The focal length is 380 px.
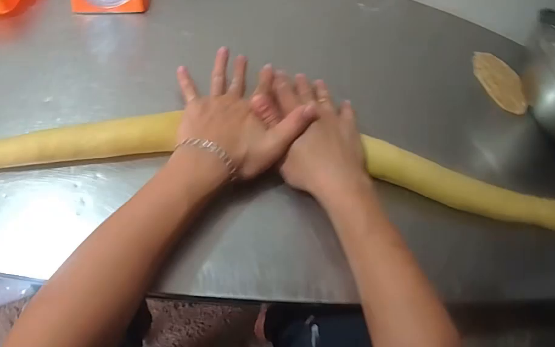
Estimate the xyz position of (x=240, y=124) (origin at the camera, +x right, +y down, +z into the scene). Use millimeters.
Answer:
(-38, -52, 396)

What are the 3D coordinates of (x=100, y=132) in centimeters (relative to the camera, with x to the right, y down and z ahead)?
(-19.3, -4.9, 37.9)

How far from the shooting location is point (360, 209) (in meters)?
0.37

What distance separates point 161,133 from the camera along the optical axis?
1.304 ft

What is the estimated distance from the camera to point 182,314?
104.6 cm

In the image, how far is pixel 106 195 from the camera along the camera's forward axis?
382mm

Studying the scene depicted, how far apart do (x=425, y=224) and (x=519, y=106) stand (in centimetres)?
40.6

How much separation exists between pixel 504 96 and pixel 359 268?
0.52 m

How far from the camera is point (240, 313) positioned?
3.615 feet

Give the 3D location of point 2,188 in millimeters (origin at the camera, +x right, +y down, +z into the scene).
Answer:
(-326, 9, 360)

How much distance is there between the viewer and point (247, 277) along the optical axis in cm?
38.0

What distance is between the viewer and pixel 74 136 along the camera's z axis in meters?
0.37

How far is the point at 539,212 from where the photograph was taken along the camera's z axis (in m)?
0.48

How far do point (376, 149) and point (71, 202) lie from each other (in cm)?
36.1

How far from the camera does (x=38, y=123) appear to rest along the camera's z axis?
1.317 ft
